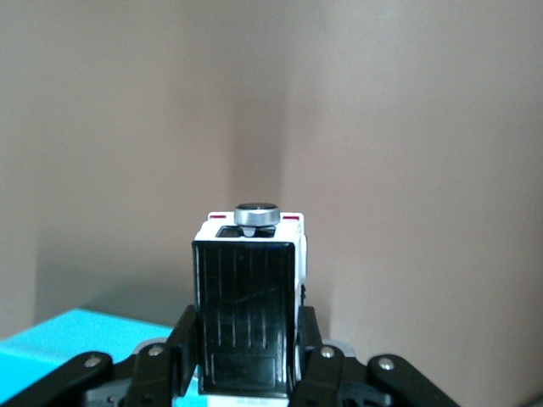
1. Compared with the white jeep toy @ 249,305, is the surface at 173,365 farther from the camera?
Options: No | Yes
No
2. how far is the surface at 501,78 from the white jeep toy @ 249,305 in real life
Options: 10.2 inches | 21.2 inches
10.2 inches
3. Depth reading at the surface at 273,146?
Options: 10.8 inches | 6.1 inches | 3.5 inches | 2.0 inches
10.8 inches
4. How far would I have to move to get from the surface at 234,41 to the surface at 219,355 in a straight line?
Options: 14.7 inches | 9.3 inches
9.3 inches
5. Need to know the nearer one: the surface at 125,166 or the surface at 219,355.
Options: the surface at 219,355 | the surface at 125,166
the surface at 219,355
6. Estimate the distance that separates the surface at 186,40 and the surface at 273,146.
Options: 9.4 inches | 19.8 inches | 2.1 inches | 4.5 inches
4.5 inches
